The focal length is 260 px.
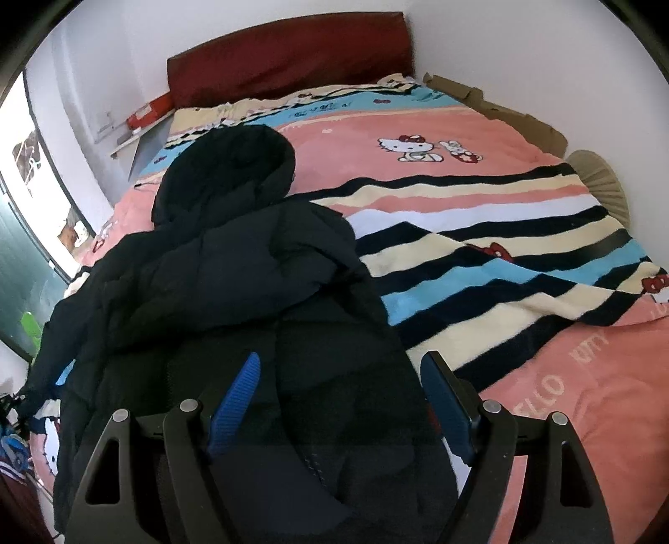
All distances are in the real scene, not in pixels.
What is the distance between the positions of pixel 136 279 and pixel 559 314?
1.878 feet

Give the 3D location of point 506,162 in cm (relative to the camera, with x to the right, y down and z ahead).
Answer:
(43.4, -31.9, 51.5)

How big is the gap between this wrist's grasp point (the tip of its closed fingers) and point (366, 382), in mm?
88

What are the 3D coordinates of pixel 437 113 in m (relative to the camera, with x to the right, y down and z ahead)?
(0.370, -0.655, 0.774)

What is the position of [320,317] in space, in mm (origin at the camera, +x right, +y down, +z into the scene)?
(-20, 33, 266)

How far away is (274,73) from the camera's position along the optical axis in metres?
1.060

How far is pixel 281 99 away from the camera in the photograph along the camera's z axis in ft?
3.649

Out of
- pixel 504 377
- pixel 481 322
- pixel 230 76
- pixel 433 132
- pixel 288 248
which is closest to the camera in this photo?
pixel 504 377

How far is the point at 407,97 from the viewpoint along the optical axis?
36.78 inches

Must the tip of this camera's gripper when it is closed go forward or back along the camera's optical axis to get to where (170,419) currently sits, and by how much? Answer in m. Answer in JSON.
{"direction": "back", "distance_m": 0.070}

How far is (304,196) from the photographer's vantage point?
0.500 m

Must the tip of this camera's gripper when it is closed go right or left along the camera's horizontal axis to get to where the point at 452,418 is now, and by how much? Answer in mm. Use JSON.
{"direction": "right", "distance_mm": 37}

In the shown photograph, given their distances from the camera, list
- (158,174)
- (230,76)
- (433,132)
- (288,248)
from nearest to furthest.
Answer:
1. (288,248)
2. (433,132)
3. (158,174)
4. (230,76)

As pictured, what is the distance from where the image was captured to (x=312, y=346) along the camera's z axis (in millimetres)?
238

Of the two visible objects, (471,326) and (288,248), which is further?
(288,248)

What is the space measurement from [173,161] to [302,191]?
0.295 m

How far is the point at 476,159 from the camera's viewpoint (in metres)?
0.542

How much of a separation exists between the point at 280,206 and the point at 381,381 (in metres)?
0.255

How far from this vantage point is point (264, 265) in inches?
11.26

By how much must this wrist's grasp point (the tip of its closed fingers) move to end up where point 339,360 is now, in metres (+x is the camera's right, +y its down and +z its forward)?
(-0.002, 0.030, 0.093)

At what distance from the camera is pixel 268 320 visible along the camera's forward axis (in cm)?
27.1

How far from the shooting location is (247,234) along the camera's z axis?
0.313 metres

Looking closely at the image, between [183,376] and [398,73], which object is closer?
[183,376]

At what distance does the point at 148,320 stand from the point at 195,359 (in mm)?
88

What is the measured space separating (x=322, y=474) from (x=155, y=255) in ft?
1.374

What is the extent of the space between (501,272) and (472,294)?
5.8 centimetres

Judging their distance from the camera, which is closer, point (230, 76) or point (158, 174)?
point (158, 174)
